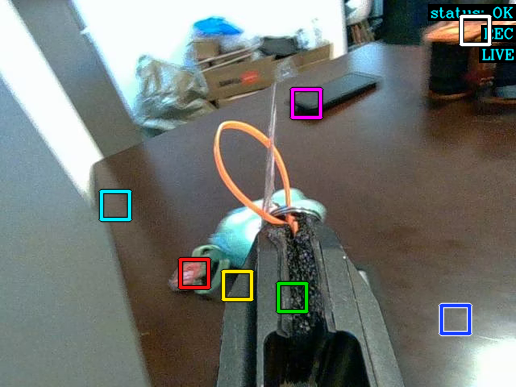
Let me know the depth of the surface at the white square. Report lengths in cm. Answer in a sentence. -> The depth of the surface at the white square is 42.5cm.
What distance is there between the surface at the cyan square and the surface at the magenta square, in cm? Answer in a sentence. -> Between the surface at the cyan square and the surface at the magenta square, the distance is 33.6cm.
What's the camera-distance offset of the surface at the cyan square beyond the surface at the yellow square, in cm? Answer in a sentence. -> The front-to-back separation from the surface at the yellow square back to the surface at the cyan square is 37.4cm.
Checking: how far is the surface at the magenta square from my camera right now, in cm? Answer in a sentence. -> The estimated depth of the surface at the magenta square from the camera is 54.8cm.
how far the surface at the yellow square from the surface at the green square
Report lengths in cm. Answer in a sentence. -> distance from the surface at the yellow square to the surface at the green square is roughly 1.3cm
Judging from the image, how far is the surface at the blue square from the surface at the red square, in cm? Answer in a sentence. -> The actual distance between the surface at the blue square and the surface at the red square is close to 19.0cm.
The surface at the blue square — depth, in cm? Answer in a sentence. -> Seen from the camera, the surface at the blue square lies at a depth of 19.9cm.
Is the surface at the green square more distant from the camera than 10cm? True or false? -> False.
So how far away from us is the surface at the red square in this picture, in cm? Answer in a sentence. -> The distance between the lens and the surface at the red square is 27.4cm.
